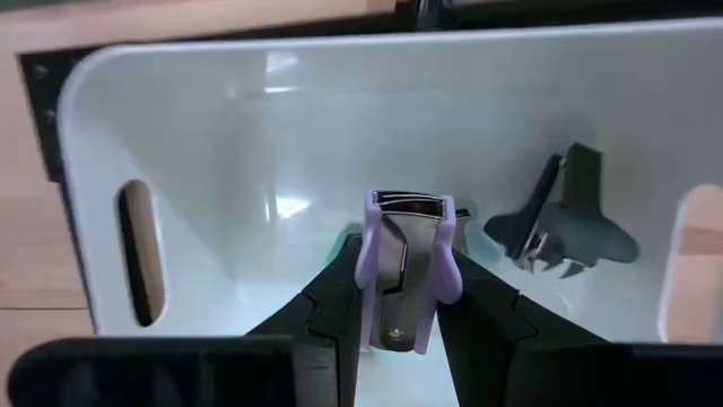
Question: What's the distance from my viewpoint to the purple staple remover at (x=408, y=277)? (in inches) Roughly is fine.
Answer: Looks like 4 inches.

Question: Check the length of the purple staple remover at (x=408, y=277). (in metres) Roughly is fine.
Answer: Best guess, 0.04 metres.

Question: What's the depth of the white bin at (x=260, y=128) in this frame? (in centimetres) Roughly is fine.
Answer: Close to 19 centimetres.

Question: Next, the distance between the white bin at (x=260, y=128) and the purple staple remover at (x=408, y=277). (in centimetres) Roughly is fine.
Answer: Around 13 centimetres, point to point.

